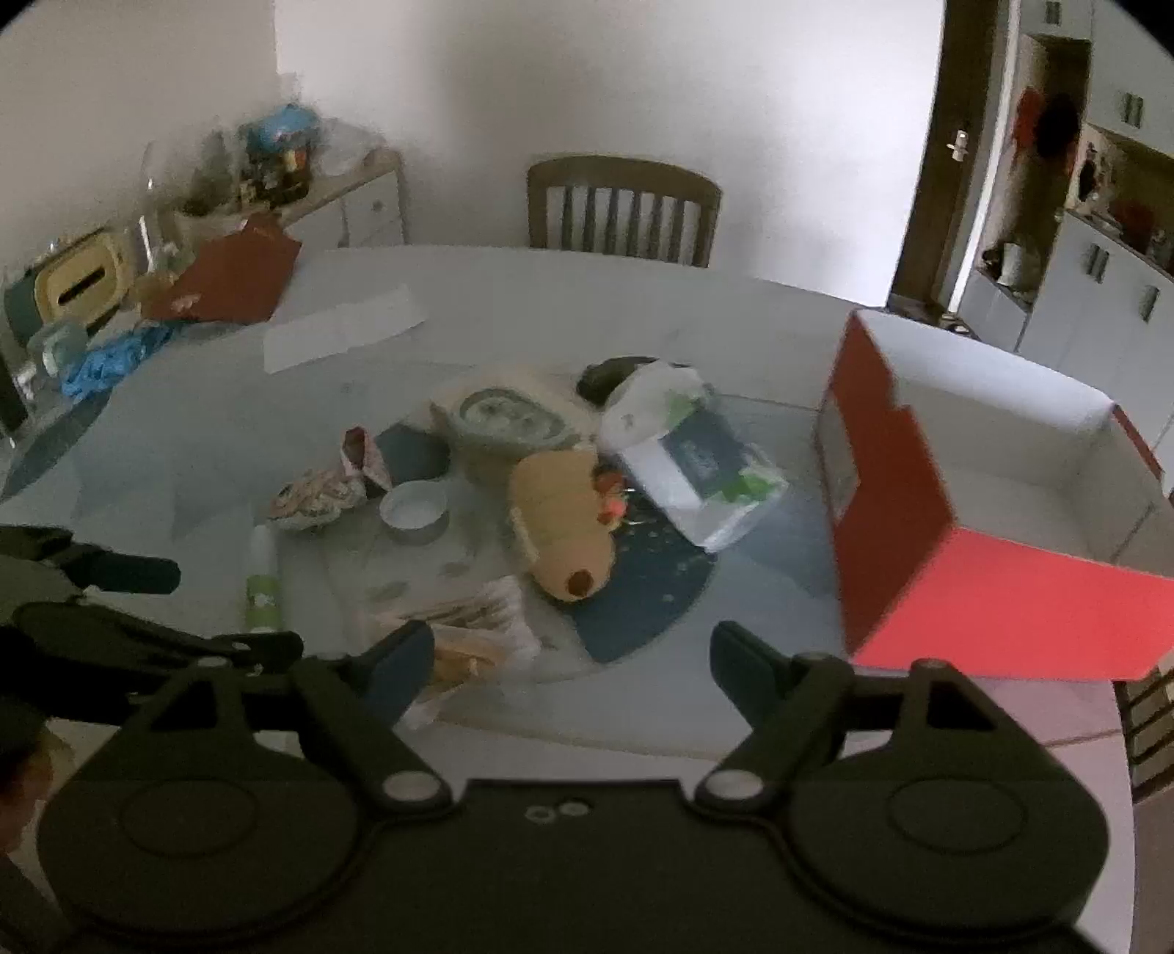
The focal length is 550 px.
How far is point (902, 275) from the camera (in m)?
2.516
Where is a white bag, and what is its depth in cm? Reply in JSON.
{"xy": [698, 470], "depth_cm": 30.6}
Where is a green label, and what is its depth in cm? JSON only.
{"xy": [263, 580], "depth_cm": 27.8}
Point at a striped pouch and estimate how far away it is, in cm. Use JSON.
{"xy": [316, 503], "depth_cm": 29.1}
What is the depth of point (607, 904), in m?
0.039
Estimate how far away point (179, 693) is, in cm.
6.9
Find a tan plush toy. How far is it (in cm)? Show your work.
Position in the image: (566, 522)
Edges: (544, 451), (583, 598)
Apparent size = sqrt((583 - 544)**2 + (598 - 451)**2) = 152 px
Real size ~ 7.7 cm
Depth = focal length * real size / apparent size = 550 * 7.7 / 152 = 27.9 cm
